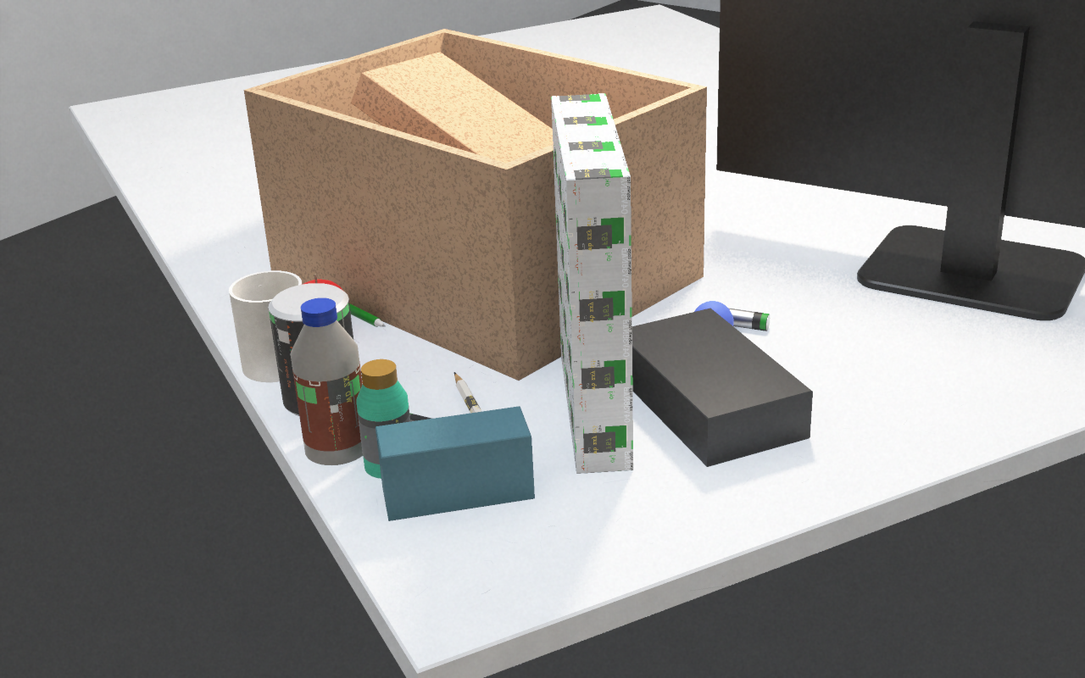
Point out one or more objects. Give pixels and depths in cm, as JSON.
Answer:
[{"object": "bottle", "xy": [327, 386], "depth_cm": 114.2}]

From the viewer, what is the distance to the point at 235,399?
2.636 m

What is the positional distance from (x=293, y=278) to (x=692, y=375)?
1.364ft

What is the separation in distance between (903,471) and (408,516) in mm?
422

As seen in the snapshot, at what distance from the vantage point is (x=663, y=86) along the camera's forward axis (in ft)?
4.631

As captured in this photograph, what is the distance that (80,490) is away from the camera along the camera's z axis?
2374 mm

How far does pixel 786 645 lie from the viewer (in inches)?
76.39

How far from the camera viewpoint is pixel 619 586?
1015mm

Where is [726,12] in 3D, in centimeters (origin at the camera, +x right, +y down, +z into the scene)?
(20.4, -36.4, 147.7)

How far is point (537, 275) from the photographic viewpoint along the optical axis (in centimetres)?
127.4

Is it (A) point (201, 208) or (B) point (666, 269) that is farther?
(A) point (201, 208)

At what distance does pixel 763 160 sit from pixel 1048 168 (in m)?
0.313

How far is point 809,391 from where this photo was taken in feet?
3.816

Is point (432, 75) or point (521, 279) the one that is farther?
point (432, 75)

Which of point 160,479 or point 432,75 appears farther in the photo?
point 160,479

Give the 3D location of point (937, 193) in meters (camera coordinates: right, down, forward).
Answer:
(0.431, -0.158, 1.444)

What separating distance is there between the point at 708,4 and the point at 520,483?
4304 mm

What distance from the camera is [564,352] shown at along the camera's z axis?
1.259 m
